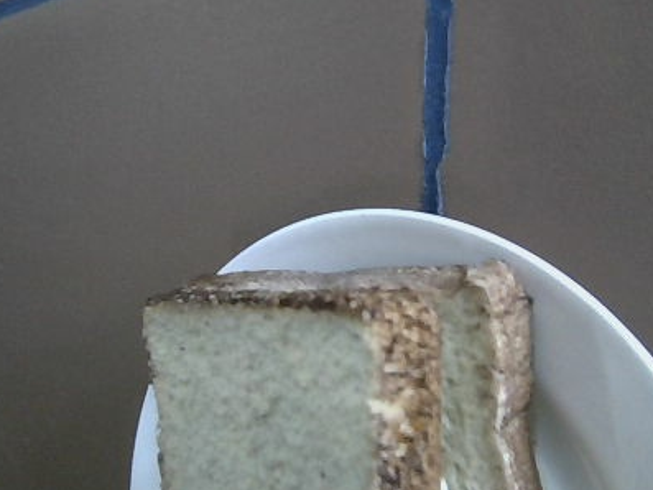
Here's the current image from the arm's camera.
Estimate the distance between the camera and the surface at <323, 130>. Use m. 0.273 meters
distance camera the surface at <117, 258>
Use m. 0.343 meters
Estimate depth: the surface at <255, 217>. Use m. 0.291 meters
